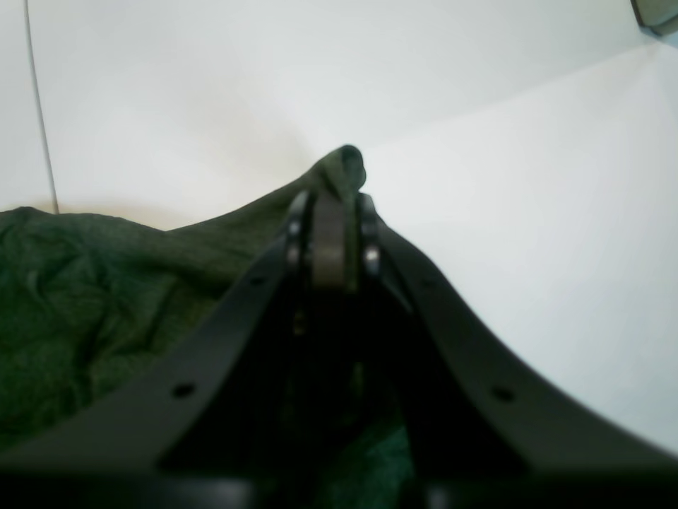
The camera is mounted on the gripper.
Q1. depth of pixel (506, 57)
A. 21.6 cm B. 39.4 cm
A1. A

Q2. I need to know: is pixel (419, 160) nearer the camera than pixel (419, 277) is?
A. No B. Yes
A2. A

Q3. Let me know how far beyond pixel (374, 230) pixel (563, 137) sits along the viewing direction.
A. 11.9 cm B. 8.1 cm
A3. A

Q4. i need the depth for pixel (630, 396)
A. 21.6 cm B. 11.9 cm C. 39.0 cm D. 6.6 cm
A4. A

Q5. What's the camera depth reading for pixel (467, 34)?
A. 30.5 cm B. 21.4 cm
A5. B

